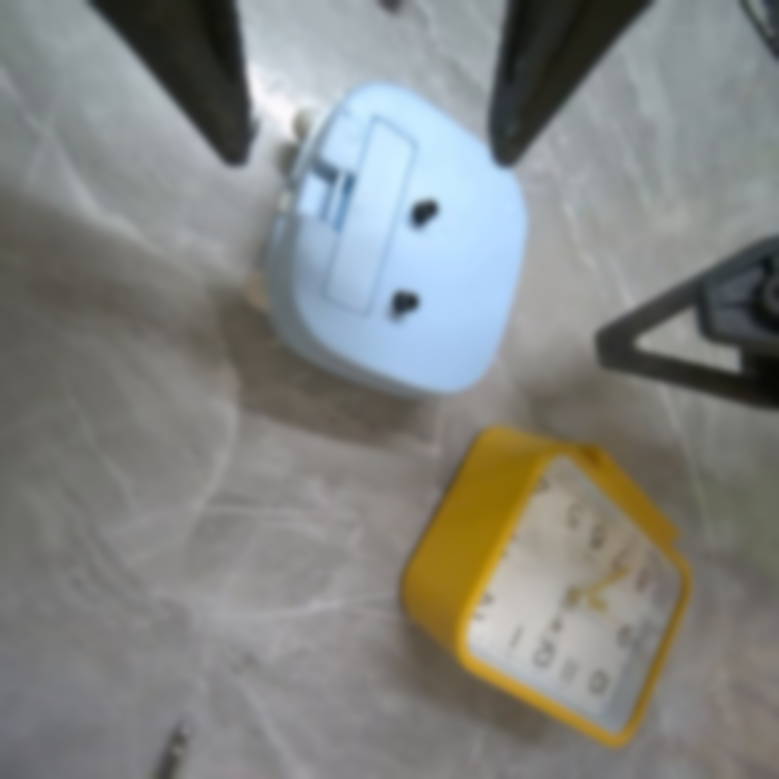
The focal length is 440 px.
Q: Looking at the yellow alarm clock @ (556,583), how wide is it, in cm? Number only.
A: 10.5
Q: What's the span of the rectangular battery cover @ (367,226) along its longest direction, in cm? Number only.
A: 5.8
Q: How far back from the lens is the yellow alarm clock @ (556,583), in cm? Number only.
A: 21.0
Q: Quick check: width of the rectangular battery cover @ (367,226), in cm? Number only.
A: 1.7
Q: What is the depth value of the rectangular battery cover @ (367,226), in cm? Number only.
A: 14.2
